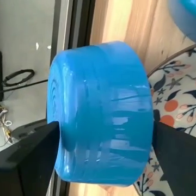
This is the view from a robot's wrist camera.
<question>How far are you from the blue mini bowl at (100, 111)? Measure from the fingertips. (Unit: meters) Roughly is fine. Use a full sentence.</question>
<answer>Measured from the fingertips, the blue mini bowl at (100, 111) is 0.02 m away.</answer>
